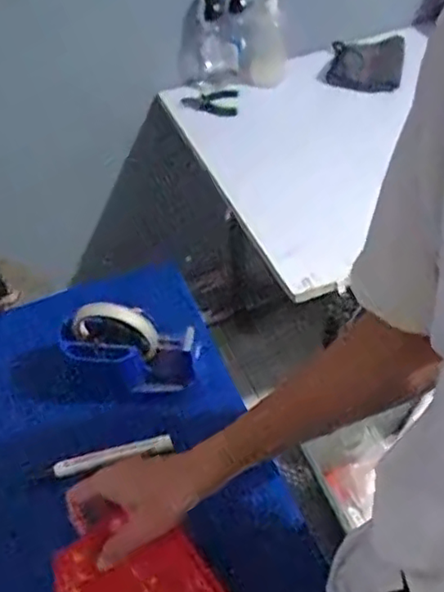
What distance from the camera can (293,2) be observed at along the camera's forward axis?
1179 mm

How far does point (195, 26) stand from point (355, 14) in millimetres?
336

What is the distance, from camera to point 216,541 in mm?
581

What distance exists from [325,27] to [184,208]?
46.6cm

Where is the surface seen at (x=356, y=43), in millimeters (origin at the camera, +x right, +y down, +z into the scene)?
(272, -509, 1305)

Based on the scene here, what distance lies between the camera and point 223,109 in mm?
1205

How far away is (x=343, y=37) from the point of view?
131.1 cm

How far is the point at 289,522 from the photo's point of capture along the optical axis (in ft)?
1.957

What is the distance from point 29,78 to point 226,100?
647 mm

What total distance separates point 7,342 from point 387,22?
40.18 inches

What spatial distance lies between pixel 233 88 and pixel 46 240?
0.466 meters

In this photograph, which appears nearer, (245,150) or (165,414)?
(165,414)

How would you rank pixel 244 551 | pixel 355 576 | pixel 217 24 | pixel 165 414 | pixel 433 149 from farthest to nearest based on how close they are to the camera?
pixel 217 24 > pixel 165 414 > pixel 244 551 > pixel 355 576 > pixel 433 149

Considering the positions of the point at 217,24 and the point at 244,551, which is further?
the point at 217,24

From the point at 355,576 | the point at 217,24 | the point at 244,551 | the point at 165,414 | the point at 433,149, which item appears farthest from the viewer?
the point at 217,24

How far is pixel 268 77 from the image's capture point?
1.281 m

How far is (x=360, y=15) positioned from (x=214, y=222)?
1.723 ft

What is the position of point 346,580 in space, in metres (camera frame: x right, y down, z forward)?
(0.102, 0.235, 0.536)

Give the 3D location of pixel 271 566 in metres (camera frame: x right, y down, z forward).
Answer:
(0.045, 0.242, 0.581)

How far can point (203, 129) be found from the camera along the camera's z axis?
1.189 metres

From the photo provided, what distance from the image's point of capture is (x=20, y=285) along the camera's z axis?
1245 mm

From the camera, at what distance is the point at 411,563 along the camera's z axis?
0.361 metres

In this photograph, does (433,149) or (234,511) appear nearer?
(433,149)
